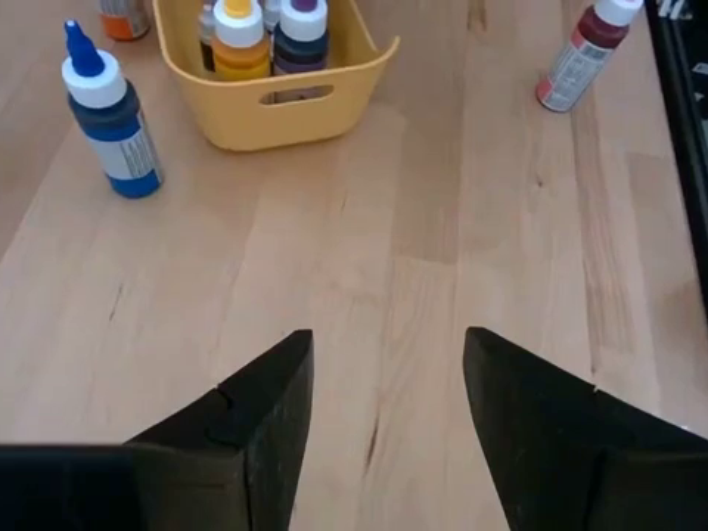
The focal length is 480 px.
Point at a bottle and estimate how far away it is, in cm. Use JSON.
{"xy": [103, 101], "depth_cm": 24.3}
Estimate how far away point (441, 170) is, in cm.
36.1
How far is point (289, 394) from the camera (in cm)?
7.9
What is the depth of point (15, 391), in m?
0.26
